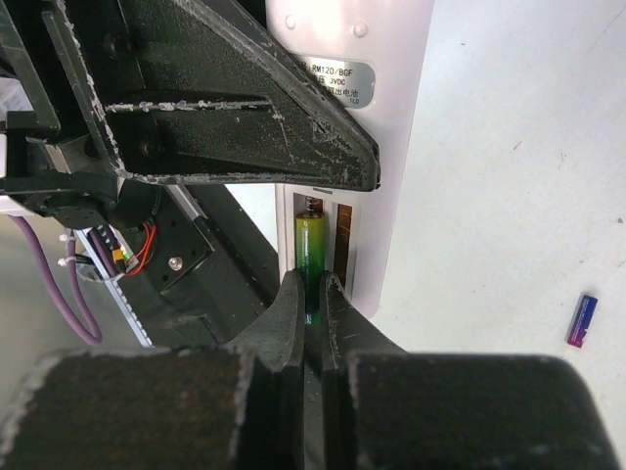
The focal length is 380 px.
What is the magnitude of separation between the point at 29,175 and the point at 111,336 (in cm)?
19.4

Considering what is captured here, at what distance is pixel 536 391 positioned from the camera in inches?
1.27

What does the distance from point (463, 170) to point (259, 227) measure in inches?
8.11

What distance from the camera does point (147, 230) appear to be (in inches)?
15.73

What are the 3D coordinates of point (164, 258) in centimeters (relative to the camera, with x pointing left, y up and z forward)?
(16.1, -2.2, 40.2)

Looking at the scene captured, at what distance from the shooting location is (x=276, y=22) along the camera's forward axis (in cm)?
10.7

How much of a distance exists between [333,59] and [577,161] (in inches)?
12.89

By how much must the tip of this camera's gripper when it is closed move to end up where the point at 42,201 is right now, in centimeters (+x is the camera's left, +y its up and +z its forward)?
(21.0, 4.5, 14.1)

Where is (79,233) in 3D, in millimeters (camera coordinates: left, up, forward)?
(267, 5, 425)

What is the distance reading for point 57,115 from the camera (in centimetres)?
12.1

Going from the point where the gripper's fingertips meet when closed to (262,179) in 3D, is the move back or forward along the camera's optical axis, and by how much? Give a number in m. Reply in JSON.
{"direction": "back", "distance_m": 0.026}

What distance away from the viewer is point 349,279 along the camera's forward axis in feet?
0.497

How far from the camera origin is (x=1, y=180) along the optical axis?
27.8 centimetres

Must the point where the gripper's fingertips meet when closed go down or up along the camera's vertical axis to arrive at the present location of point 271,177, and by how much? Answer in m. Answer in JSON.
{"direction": "up", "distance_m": 0.036}

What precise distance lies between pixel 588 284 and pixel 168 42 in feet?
1.175

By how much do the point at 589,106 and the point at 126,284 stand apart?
0.487 meters

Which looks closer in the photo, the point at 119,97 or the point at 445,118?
the point at 119,97

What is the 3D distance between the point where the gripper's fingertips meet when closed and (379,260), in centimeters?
2.7

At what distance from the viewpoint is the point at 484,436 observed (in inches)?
1.18

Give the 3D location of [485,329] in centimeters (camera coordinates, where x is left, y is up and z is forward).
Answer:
(-14.7, -8.0, 33.1)

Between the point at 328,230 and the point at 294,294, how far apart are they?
36 millimetres

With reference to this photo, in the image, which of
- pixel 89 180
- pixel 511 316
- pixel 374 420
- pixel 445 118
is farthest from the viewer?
pixel 445 118

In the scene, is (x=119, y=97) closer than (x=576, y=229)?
Yes

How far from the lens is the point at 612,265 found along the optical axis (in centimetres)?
32.0

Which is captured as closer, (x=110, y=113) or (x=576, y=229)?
(x=110, y=113)

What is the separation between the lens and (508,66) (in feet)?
1.193

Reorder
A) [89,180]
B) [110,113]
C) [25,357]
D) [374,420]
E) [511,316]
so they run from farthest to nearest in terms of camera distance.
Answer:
[25,357] > [511,316] > [89,180] > [110,113] > [374,420]
